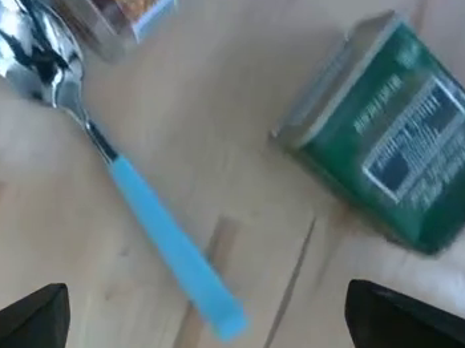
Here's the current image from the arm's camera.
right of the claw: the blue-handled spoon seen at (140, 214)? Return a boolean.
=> False
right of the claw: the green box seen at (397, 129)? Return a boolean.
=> True
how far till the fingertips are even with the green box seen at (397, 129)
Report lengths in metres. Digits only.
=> 0.068
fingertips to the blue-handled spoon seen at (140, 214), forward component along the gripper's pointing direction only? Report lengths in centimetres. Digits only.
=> 6.9
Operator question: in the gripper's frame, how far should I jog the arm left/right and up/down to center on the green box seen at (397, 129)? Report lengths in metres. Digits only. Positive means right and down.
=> 0.071, -0.036
